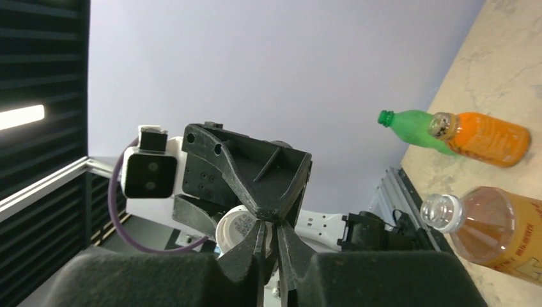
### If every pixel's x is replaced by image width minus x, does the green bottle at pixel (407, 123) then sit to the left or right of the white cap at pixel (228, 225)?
Left

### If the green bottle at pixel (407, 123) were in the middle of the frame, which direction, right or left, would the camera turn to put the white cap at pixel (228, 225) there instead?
Left

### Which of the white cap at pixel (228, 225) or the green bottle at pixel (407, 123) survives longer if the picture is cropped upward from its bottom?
The green bottle

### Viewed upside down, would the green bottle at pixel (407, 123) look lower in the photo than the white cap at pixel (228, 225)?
Yes

